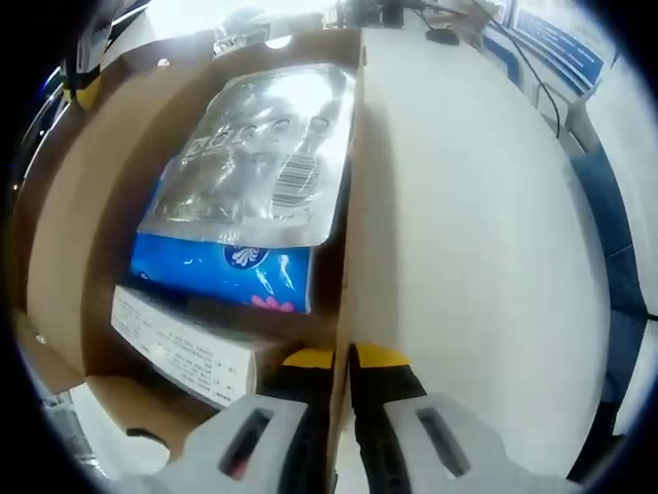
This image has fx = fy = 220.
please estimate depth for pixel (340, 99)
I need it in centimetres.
11.0 centimetres
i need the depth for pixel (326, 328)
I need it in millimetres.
112 millimetres
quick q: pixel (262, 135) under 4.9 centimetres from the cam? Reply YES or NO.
NO
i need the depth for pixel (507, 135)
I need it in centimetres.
15.7 centimetres
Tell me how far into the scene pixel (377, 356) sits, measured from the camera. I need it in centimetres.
9.0 centimetres
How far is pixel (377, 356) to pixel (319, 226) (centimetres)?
6.3 centimetres
